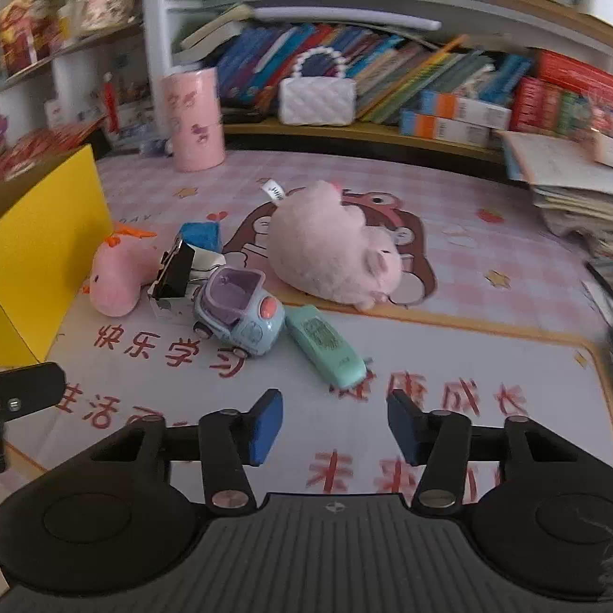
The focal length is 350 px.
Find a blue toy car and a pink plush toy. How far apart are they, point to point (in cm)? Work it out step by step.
Blue toy car: at (234, 309), depth: about 20.6 cm
Pink plush toy: at (323, 247), depth: about 24.3 cm
Offset across the image: about 6.8 cm
Depth offset = 24.3 - 20.6 = 3.7 cm
Total distance = sqrt(offset across the image^2 + depth offset^2) = sqrt(6.8^2 + 3.7^2) = 7.7 cm
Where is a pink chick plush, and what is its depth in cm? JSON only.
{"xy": [127, 262], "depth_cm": 25.6}
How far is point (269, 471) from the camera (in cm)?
18.1
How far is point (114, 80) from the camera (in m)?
0.723
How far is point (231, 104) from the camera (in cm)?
58.2
